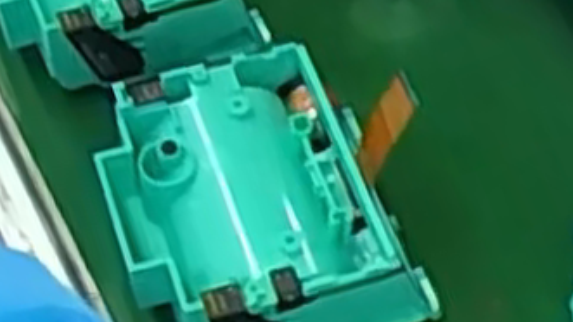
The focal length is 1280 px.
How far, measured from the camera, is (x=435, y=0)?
1.417 feet

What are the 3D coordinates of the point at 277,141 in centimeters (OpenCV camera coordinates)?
(-0.2, -0.5, 34.0)

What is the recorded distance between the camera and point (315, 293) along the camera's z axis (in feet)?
1.033

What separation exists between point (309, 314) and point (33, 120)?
0.389ft

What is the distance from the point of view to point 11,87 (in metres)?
0.395

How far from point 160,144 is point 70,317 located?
6.3 cm

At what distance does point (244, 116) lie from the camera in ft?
1.123

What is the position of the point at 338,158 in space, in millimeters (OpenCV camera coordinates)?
(14, -1, 359)

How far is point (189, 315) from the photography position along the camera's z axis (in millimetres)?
312

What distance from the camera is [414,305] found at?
0.342 meters

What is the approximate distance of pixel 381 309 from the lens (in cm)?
33.6

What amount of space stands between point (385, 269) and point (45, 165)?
0.396 ft

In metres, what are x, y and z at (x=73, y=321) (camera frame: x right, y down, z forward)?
(-0.048, 0.036, 0.290)

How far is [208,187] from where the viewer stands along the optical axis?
335 mm

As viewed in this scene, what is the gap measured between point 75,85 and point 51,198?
3.4 cm

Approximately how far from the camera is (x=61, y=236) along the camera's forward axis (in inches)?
14.45
